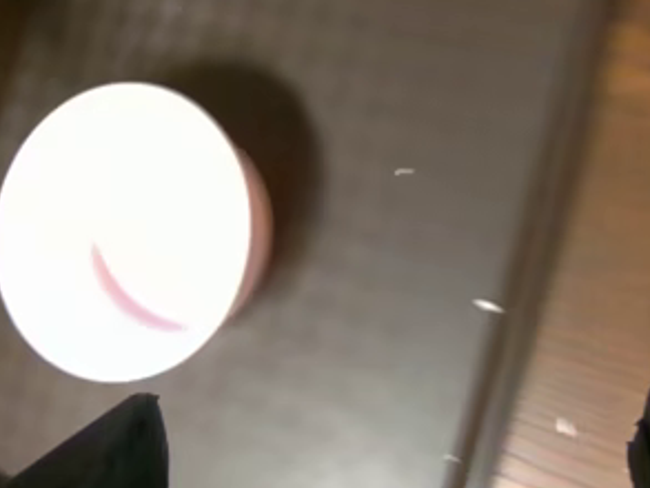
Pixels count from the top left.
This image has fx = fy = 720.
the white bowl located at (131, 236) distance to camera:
34 centimeters
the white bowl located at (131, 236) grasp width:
12 centimeters
